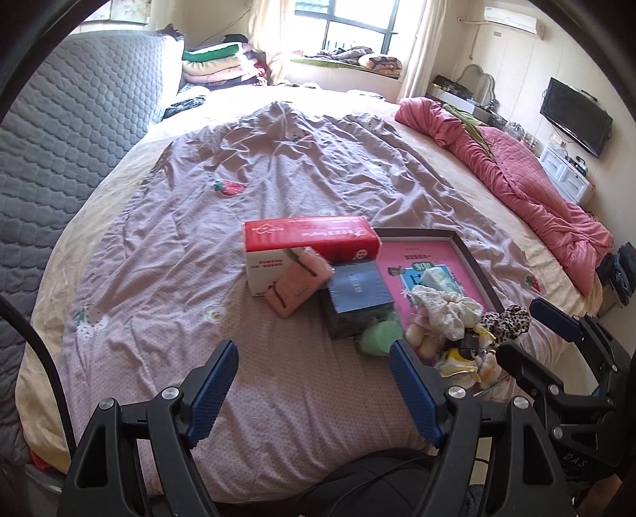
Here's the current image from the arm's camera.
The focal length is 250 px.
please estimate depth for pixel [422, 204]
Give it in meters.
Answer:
0.511 meters
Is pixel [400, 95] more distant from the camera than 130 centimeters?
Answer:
yes
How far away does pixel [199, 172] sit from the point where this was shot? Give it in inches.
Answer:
19.6 inches
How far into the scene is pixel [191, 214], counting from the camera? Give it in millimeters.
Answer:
410 millimeters
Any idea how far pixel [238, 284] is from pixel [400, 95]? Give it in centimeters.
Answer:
324.2 centimeters
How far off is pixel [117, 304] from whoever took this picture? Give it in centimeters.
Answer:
27.6 centimeters
